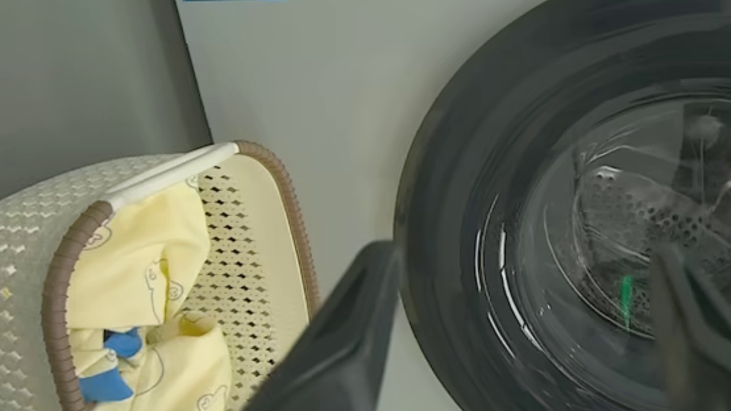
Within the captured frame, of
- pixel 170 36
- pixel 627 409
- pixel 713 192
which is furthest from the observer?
pixel 170 36

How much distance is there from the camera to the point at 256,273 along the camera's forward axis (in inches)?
23.62

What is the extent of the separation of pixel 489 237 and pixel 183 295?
0.879 feet

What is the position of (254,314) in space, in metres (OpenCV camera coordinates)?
(-0.093, 0.095, 0.617)

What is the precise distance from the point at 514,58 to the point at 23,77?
36.8 centimetres

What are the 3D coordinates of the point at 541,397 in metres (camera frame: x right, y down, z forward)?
(0.155, 0.172, 0.573)

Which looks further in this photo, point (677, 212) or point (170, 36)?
point (170, 36)

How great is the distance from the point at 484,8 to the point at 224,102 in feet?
0.822

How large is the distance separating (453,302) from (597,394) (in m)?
0.161

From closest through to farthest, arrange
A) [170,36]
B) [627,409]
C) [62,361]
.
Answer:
[62,361] < [627,409] < [170,36]

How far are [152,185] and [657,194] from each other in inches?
14.84

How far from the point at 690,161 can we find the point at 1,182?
520 mm

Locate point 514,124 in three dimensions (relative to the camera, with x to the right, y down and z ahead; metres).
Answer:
(0.109, -0.060, 0.475)

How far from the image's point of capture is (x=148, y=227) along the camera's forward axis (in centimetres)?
56.4

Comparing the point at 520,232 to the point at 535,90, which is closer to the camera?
the point at 535,90

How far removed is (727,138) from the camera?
45.0 centimetres

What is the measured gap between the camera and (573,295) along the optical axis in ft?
1.913

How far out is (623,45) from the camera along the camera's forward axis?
0.406 m

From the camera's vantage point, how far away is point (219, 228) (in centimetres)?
58.9

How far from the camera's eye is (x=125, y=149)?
2.081 feet

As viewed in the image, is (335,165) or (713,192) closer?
(713,192)

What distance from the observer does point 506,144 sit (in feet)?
1.602

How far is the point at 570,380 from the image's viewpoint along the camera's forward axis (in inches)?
22.75
